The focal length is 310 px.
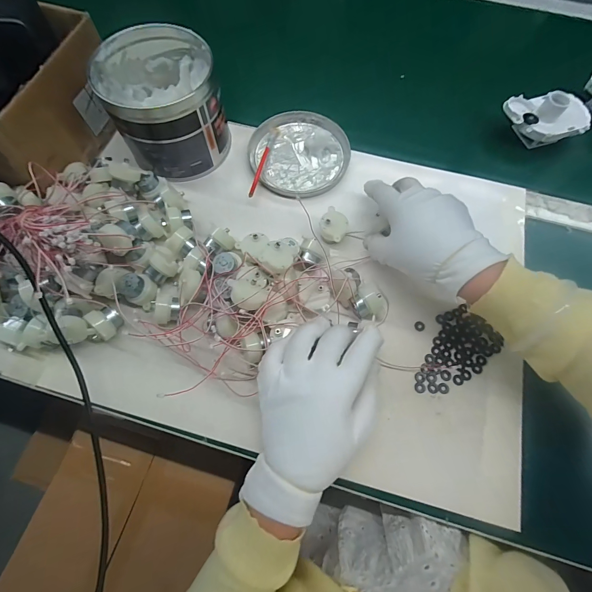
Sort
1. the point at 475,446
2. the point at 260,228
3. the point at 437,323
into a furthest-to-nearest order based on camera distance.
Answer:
1. the point at 260,228
2. the point at 437,323
3. the point at 475,446

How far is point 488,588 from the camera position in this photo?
0.21 m

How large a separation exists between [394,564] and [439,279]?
0.818ft

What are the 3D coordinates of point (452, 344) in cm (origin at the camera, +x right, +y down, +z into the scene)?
(16.6, 5.1, 33.0)

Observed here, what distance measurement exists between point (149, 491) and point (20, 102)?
0.53 m

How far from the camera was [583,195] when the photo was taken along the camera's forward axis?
1091 mm

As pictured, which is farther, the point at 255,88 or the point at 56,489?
the point at 255,88

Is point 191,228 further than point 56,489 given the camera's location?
No

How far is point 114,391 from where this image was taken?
305mm

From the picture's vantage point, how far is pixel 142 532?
467mm

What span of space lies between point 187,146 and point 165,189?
5.8cm

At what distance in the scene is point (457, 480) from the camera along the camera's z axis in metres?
0.28

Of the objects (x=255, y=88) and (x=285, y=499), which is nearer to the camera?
(x=285, y=499)

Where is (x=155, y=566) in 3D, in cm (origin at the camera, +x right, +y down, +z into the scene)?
(-21.0, 40.5, 46.6)

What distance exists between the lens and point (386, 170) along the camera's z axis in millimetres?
426

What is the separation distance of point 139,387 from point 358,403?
213mm

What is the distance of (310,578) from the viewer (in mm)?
258

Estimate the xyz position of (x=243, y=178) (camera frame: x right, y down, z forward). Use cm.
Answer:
(-6.8, -15.3, 40.4)

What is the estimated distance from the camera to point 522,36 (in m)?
0.81

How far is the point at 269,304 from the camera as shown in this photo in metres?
0.30

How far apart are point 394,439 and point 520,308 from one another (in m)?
0.16

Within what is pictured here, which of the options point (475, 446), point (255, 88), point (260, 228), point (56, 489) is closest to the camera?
point (475, 446)
